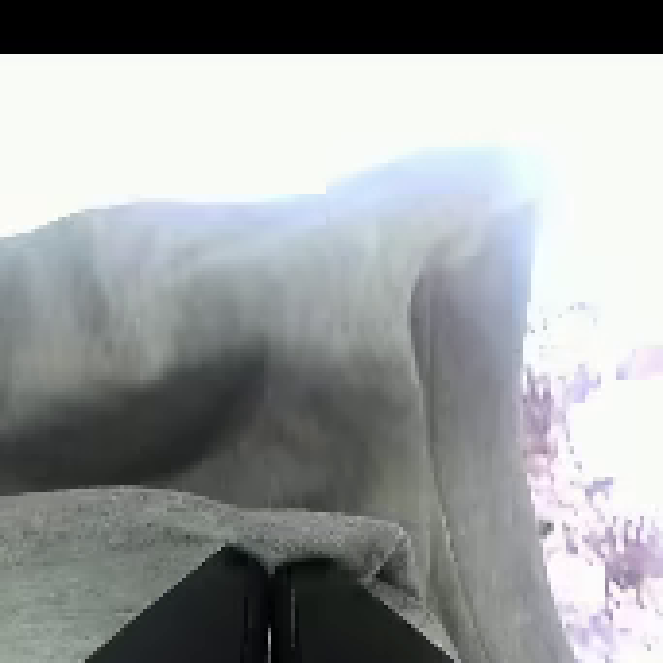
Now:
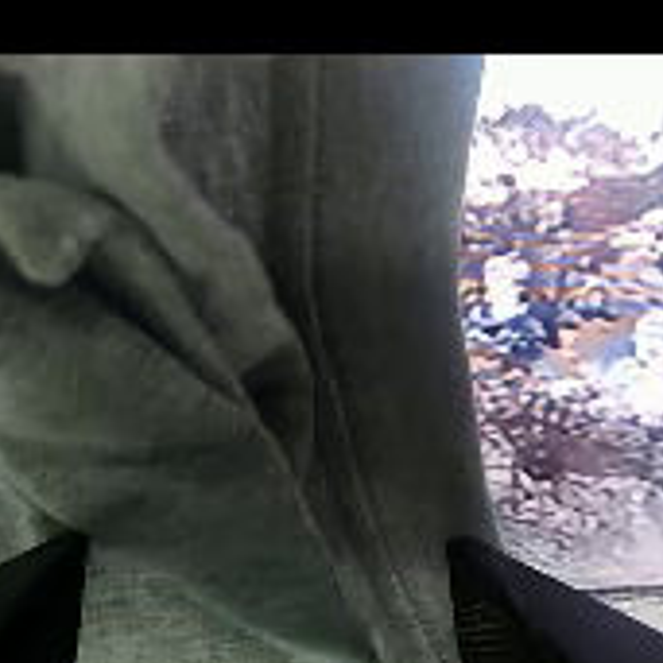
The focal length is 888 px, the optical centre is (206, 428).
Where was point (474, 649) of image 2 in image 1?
moved
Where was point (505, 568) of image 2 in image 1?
on the gripper
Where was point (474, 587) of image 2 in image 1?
on the gripper
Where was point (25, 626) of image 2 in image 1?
on the gripper
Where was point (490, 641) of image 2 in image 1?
on the gripper
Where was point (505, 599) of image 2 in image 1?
on the gripper
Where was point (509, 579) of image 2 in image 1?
on the gripper
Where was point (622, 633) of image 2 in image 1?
on the gripper
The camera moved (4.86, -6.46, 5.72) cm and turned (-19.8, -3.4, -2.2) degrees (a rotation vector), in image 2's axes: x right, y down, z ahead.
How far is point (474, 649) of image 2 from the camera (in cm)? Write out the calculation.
In image 1: it moved, so can't triangulate
Depth ≈ 15.9 cm
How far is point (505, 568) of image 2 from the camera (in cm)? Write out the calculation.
In image 1: it moves with the camera, so can't triangulate
Depth ≈ 14.8 cm
